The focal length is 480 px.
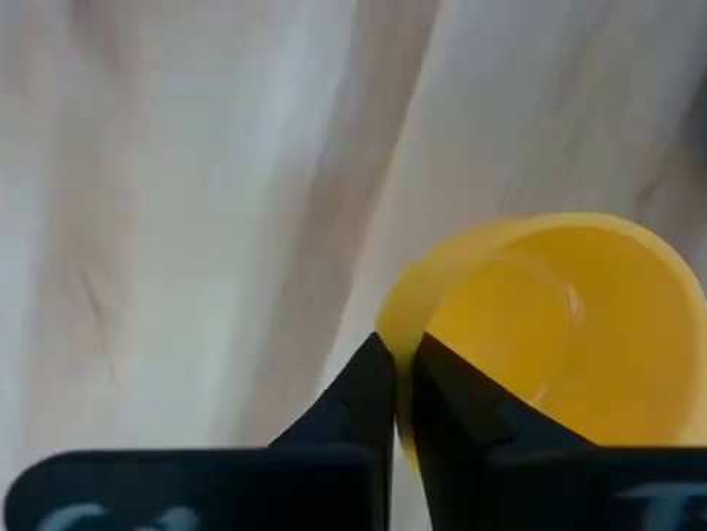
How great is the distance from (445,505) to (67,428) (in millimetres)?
221

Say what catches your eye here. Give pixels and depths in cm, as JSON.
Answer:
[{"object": "small yellow plastic measuring cup", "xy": [572, 332], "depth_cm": 13.7}]

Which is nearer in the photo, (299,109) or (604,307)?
(604,307)

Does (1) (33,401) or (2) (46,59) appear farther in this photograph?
(1) (33,401)

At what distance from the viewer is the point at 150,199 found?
197 mm

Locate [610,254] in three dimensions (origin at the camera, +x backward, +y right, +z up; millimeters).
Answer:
(-120, 65, 3)

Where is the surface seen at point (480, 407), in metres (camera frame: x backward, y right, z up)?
(-0.069, 0.018, -0.021)

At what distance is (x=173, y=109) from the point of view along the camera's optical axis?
0.615 ft

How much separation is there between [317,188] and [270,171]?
0.065ft

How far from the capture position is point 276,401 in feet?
0.720

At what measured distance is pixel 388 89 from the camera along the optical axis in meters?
0.182

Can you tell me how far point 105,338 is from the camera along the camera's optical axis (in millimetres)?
215

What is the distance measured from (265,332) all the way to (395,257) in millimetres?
66

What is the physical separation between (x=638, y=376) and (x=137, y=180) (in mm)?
190

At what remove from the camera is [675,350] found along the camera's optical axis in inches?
4.64

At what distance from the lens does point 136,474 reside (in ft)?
0.115

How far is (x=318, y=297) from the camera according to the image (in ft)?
0.673

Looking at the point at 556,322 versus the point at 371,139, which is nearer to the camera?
the point at 556,322
